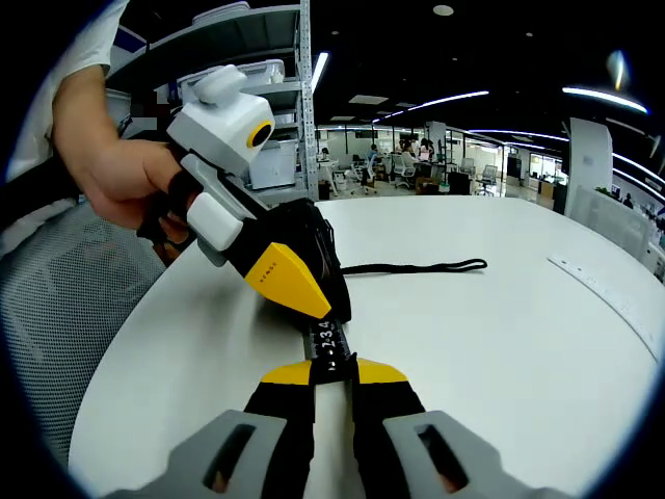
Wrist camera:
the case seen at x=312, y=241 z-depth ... 14.3 cm
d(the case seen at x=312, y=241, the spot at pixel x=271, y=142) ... 111.3 cm
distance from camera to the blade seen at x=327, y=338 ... 13.2 cm
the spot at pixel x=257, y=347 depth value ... 14.4 cm
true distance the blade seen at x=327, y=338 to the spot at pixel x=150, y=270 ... 29.9 cm
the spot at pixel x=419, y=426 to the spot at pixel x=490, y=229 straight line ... 41.7 cm
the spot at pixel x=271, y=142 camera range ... 102.3 cm
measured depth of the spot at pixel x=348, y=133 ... 540.1 cm
